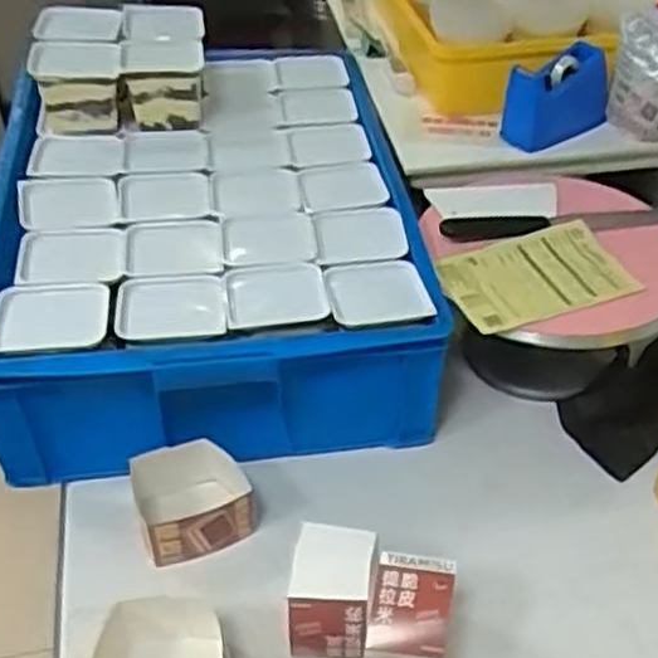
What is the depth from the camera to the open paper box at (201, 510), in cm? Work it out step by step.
Edges: (139, 516), (250, 482)
Real span across the view ≈ 10.6 cm
Span in the image = √((250 − 139)² + (516 − 482)²) = 116 px
Focal length ≈ 870 px
Distance = focal length × real span / span in the image = 870 × 10.6 / 116 = 79.5 cm
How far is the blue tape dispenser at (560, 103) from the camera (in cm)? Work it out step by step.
Edges: (502, 138), (603, 51)
Real span across the view ≈ 16.3 cm
Span in the image = √((603 − 502)² + (138 − 51)²) = 133 px
Distance = focal length × real span / span in the image = 870 × 16.3 / 133 = 106.6 cm
